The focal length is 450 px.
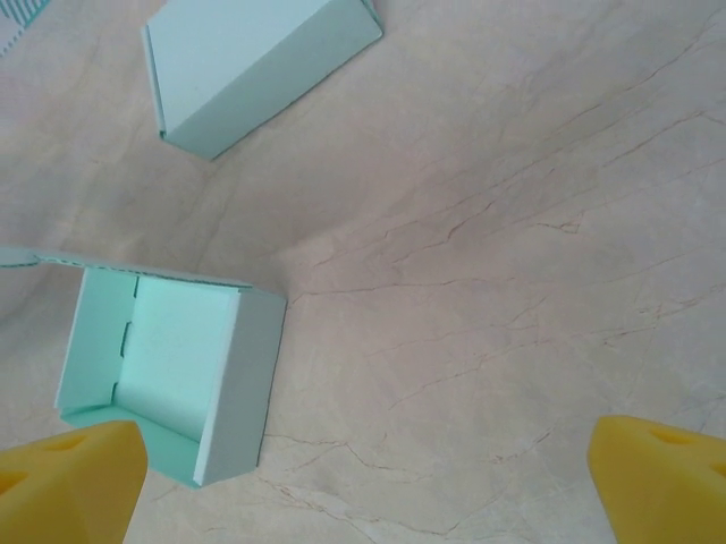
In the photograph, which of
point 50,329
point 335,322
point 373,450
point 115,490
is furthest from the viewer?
point 50,329

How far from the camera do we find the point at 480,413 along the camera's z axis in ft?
0.658

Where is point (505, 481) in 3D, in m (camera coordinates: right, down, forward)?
(0.064, 0.089, 0.191)

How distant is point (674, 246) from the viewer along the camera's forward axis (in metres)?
0.174

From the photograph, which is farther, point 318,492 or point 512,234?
point 318,492

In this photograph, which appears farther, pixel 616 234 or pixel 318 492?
pixel 318 492

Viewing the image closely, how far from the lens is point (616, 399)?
0.175 m

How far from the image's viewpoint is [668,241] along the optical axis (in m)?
0.175

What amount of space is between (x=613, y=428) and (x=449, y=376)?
0.127 meters

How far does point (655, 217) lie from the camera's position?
0.586 feet

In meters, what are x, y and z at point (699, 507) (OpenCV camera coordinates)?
(0.050, 0.034, 0.064)

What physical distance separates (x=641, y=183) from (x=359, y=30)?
0.169 m

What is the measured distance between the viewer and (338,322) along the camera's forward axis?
0.806 feet

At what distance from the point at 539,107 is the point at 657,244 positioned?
0.082 m

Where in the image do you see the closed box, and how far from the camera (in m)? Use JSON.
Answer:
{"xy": [250, 62], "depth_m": 0.254}

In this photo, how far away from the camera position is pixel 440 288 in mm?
219

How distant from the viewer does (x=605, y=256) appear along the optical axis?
18.6 cm

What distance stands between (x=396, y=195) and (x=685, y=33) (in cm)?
14.1
